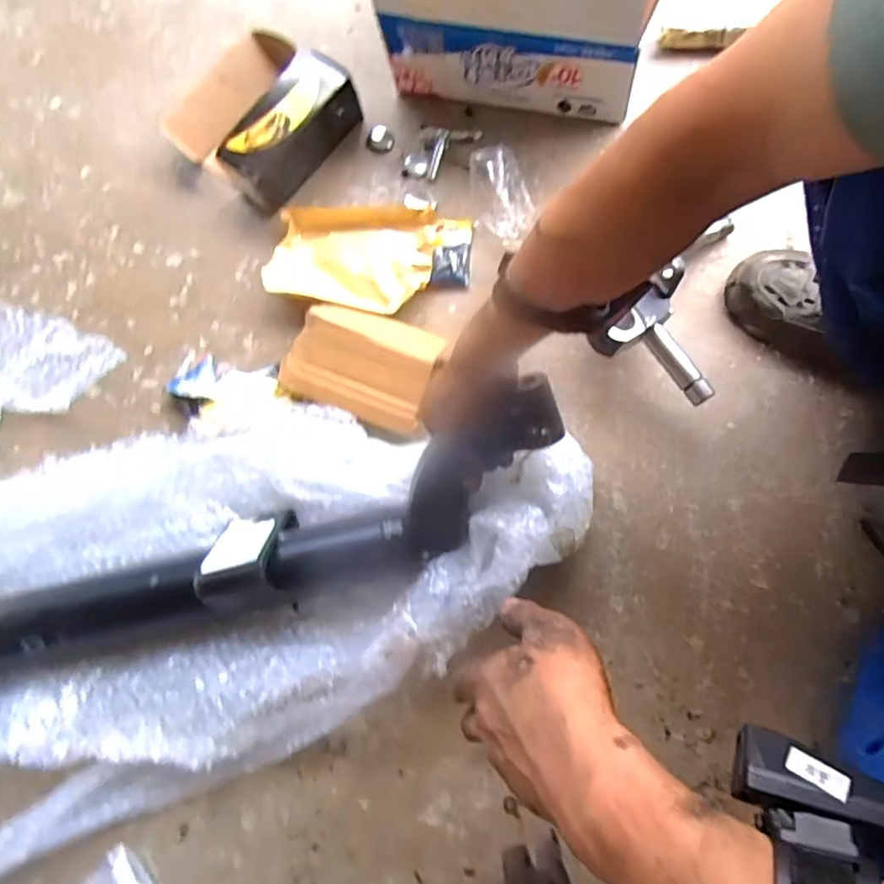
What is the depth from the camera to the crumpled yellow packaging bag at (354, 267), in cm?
67.8
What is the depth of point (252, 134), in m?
0.683
